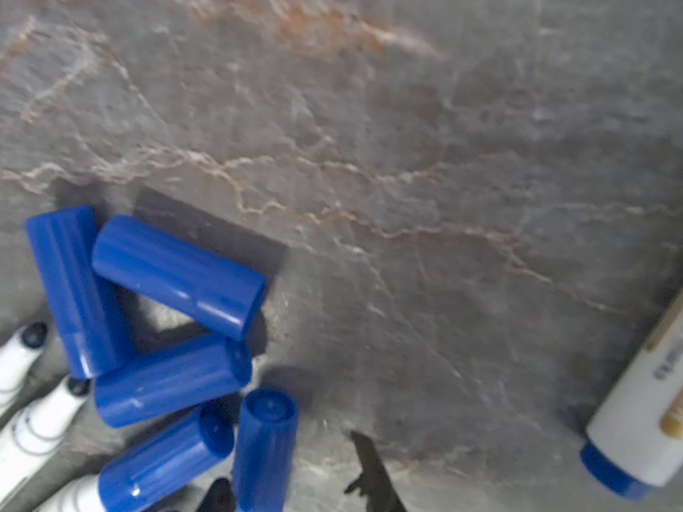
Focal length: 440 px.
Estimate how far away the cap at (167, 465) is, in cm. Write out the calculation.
True size ≈ 1.3 cm
Opposite edges: (150, 438), (182, 488)
Size in pixels = √((182 - 150)² + (488 - 438)²) = 59 px
Distance from the camera = focal length × true size / size in pixels = 440 × 1.3 / 59 = 9.7 cm
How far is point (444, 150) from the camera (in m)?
0.083
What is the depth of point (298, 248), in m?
0.094
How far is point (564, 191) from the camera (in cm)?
8.2
